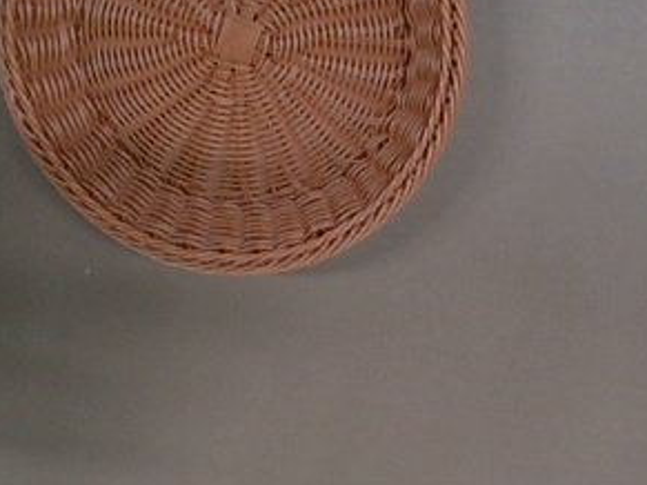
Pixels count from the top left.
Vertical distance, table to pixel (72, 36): 1.9 centimeters
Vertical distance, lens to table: 59.6 centimeters
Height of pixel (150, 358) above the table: 0.0 centimeters
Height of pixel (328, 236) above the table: 5.2 centimeters
